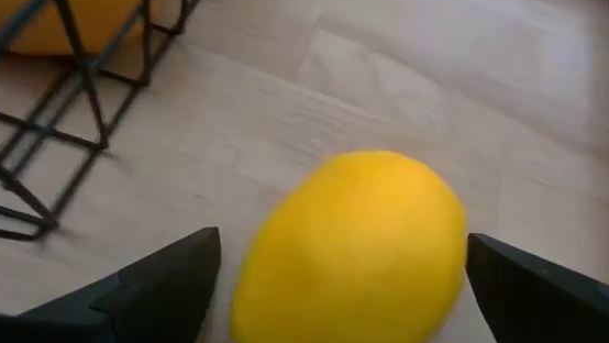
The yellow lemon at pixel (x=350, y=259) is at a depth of 0.070 meters.
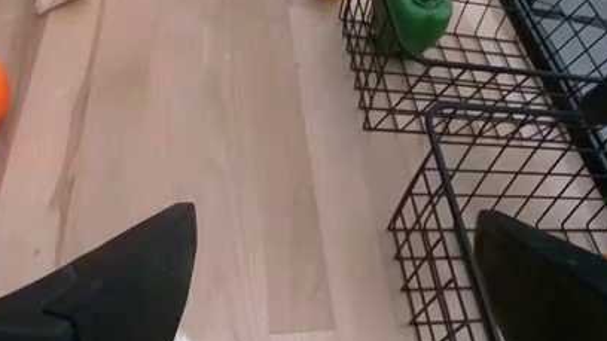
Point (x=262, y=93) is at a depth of 0.447 meters.
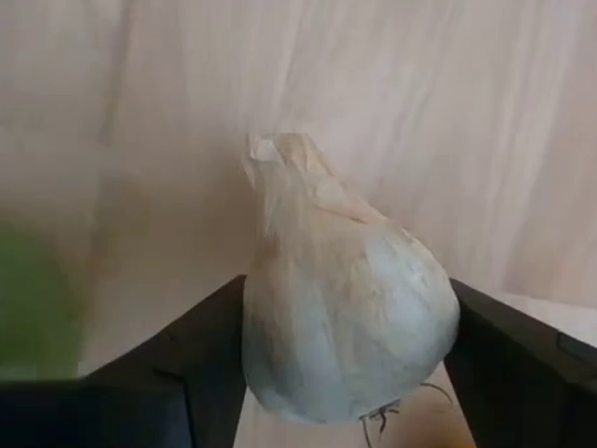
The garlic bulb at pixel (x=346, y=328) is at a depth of 0.078 meters.
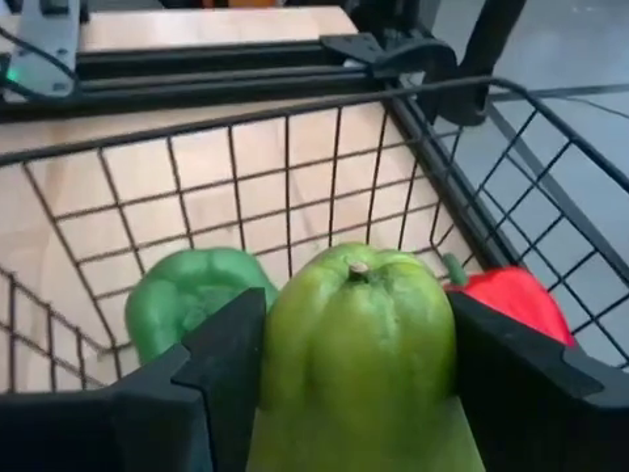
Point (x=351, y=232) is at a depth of 0.321 meters.
